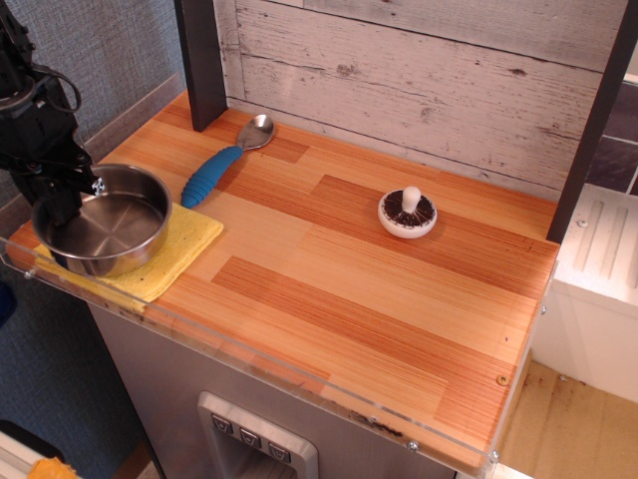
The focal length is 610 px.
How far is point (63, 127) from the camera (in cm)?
43.3
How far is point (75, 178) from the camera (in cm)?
43.0
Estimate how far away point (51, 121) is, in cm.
42.2
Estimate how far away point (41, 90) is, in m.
0.407
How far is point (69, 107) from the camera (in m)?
0.434
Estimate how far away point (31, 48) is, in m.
0.406
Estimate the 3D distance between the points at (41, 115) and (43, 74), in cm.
2.8
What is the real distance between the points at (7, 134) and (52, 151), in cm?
2.9
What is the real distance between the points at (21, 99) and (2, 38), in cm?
3.7
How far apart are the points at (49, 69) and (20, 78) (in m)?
0.029
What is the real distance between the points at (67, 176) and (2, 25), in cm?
11.1
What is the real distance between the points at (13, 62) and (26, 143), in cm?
5.3
